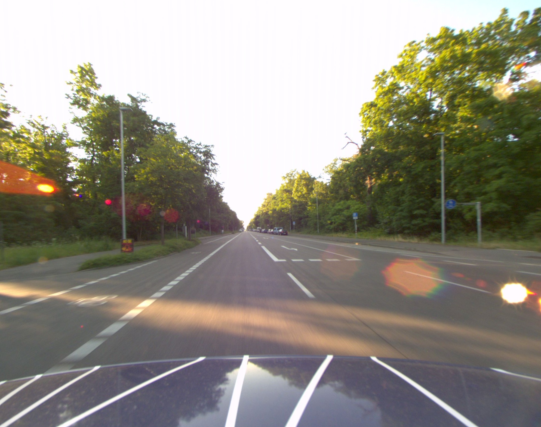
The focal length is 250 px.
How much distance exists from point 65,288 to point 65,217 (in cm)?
2892

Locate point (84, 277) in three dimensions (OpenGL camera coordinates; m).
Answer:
(-7.75, -2.64, -9.38)

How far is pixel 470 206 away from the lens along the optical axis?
2088cm

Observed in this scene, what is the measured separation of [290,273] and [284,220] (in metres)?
68.1

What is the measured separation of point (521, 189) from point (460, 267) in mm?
10991

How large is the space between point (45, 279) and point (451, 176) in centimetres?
2769

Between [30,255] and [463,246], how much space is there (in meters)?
27.5

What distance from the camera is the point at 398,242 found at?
2530 centimetres

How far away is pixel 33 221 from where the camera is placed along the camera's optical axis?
20588 mm

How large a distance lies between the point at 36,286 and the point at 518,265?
19375 millimetres

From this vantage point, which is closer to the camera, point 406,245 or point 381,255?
point 381,255

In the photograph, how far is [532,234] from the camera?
56.7ft

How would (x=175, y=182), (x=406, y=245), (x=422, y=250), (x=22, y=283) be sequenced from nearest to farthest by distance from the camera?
(x=22, y=283)
(x=175, y=182)
(x=422, y=250)
(x=406, y=245)

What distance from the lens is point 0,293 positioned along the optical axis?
675cm

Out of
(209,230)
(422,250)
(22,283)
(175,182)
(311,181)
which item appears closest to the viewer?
(22,283)

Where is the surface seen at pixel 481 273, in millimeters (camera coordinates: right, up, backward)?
(7387, -2166, -9419)

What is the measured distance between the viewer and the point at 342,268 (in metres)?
10.2

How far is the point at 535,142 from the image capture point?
17.7 metres

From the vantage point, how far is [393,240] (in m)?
26.6

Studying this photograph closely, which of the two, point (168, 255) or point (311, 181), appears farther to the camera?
point (311, 181)

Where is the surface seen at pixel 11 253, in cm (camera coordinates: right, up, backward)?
(-1456, -226, -1238)

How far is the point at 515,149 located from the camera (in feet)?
59.2

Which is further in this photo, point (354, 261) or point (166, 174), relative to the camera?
point (166, 174)
